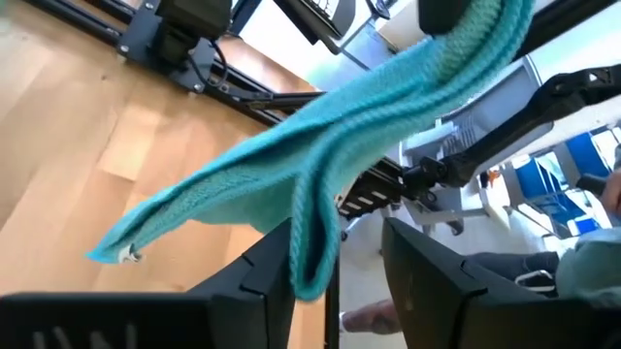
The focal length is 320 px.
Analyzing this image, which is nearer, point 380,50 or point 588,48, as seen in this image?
point 588,48

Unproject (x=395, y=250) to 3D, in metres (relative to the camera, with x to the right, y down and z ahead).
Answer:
(0.024, 0.021, 0.092)

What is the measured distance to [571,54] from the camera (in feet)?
8.076

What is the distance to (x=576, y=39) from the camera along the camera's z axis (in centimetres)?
243.5

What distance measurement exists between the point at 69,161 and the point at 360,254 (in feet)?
5.111

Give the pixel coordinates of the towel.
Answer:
(320, 154)

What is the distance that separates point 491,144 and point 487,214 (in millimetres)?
789

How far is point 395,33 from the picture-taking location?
320.1 centimetres

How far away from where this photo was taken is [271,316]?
0.061 m

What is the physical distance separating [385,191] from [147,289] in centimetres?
55.7

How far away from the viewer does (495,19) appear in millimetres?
84

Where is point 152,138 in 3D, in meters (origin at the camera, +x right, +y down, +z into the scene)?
(-0.226, -0.056, 0.439)

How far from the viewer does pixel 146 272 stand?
1.218ft

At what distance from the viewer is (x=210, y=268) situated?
42.2cm

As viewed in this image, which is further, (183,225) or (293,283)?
(183,225)

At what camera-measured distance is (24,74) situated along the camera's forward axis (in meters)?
0.369

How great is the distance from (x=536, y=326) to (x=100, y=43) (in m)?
0.562

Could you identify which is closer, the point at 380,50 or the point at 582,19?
the point at 582,19
